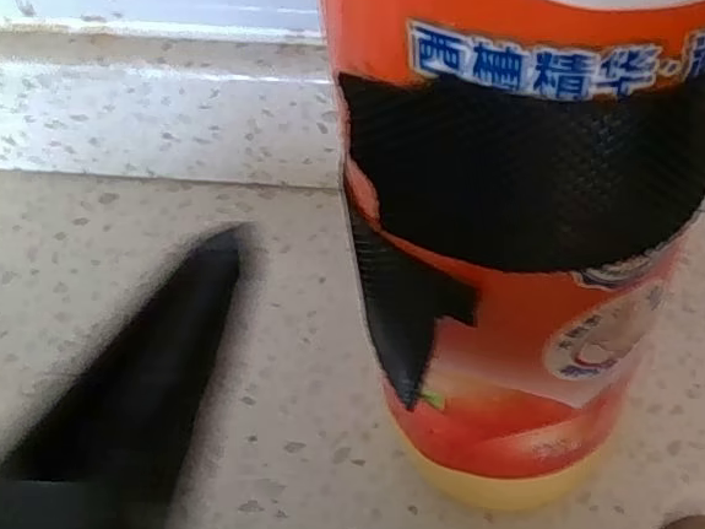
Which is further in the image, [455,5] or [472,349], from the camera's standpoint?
[472,349]

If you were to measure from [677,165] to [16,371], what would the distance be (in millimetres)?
176

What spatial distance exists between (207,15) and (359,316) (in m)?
0.09

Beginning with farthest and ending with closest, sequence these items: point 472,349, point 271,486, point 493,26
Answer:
point 271,486 > point 472,349 > point 493,26

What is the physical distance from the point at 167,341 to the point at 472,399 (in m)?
0.05

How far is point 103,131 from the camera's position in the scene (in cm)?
24.1

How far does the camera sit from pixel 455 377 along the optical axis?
12.6 cm

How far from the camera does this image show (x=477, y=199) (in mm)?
93

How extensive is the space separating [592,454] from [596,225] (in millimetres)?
80

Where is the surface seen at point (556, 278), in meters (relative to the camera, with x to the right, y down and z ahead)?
(0.027, 0.002, 0.101)

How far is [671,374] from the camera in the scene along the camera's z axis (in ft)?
0.61

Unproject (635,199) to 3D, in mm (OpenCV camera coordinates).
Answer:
(34, -8, 91)

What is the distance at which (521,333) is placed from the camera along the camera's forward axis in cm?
11.2

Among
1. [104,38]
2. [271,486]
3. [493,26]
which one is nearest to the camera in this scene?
[493,26]

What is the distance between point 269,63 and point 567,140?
0.15 metres

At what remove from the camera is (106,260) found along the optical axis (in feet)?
0.76

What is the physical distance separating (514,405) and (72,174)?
0.17 m

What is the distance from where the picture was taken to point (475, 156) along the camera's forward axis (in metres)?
0.09

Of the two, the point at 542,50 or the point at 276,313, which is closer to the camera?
the point at 542,50

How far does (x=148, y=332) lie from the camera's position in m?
0.10

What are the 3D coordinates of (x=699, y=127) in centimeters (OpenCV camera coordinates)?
(4.0, -1.6, 8.8)

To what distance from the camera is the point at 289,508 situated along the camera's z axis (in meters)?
0.18

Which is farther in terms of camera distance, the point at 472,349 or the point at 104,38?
the point at 104,38
